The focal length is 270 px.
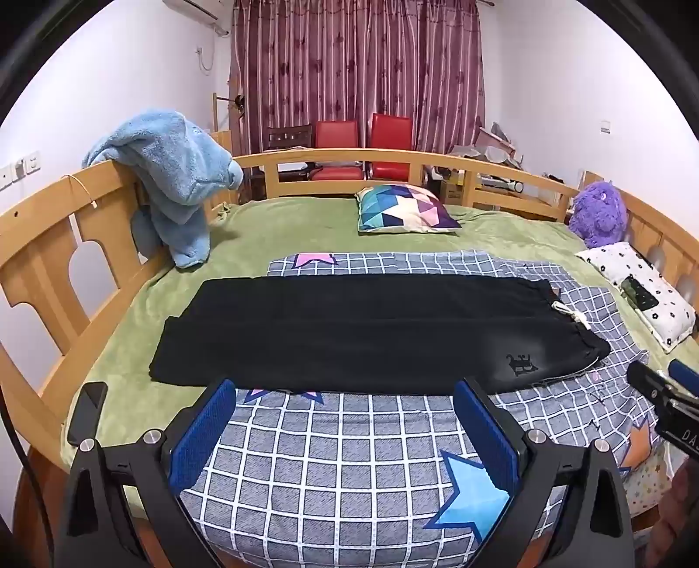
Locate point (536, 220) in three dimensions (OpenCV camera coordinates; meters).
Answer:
(1.043, -0.454, 1.148)

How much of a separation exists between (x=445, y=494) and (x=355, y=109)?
254.1 cm

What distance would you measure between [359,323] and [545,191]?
5.589 ft

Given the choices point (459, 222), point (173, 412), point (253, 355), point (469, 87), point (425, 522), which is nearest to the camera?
point (425, 522)

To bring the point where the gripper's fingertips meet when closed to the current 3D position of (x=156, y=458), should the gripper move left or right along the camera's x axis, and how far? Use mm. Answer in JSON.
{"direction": "left", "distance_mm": 58}

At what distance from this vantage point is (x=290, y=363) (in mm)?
430

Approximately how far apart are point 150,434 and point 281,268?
648 millimetres

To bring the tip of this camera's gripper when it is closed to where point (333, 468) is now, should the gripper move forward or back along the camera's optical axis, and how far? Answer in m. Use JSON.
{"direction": "forward", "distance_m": 0.164}

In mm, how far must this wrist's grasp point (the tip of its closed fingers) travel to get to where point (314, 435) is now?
252

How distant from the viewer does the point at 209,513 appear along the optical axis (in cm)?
22.8

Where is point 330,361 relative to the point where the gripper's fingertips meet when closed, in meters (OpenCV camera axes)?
(-0.023, 0.059, 0.304)

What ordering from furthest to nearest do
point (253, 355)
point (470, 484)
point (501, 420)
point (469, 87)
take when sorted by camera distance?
point (469, 87)
point (253, 355)
point (470, 484)
point (501, 420)

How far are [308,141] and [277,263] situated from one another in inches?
71.95

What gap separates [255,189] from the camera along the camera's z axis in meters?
1.881

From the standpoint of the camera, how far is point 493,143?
173.9cm

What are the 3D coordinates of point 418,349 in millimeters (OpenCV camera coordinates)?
(126, 78, 446)

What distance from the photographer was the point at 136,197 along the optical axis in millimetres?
548

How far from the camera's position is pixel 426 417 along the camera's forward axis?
0.352 m

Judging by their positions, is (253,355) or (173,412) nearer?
(173,412)

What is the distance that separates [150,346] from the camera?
1.476ft

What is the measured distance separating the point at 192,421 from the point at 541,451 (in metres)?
0.116

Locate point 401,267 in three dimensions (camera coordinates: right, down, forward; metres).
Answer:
(0.149, -0.095, 0.694)

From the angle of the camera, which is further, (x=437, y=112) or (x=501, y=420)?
(x=437, y=112)

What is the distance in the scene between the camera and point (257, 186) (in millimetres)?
1859

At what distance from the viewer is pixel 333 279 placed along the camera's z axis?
633mm

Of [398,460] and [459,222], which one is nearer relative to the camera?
[398,460]

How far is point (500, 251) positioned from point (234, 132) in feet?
8.244
